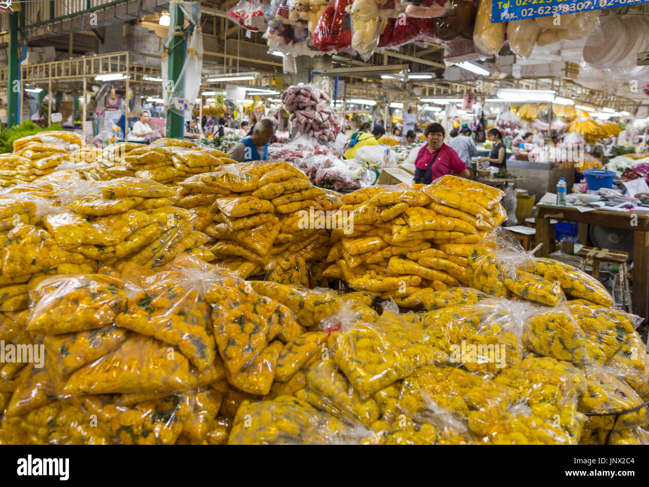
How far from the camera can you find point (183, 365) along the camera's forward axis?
4.25ft

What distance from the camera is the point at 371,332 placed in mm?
1538

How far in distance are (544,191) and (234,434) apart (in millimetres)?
9779

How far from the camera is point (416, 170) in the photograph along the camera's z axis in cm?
580

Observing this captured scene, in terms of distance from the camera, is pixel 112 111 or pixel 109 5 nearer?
pixel 109 5

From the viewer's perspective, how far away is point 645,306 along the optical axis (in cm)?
487

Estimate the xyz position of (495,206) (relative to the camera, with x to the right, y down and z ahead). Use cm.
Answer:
(90, -19, 244)

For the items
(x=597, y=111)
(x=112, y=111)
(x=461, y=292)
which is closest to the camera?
(x=461, y=292)

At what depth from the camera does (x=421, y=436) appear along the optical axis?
1256mm

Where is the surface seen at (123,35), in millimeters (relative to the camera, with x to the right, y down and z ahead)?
(-6024, -6217, 13945)

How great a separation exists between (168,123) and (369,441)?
5693mm

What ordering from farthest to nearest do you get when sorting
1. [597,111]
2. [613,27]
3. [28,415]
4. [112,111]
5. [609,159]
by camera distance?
[597,111] → [609,159] → [112,111] → [613,27] → [28,415]

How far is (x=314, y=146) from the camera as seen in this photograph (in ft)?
19.9

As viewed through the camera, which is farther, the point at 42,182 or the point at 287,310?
the point at 42,182

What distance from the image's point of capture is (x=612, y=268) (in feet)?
19.8

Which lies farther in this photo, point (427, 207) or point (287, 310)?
point (427, 207)

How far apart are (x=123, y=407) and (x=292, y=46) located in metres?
3.73

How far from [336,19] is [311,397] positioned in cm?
298

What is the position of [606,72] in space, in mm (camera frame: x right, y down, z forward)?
(3093, -1874, 5101)

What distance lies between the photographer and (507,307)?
181 centimetres

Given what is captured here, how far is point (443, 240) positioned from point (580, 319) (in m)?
0.72

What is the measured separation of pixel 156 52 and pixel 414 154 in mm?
9695

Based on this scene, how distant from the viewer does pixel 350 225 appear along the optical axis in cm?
233
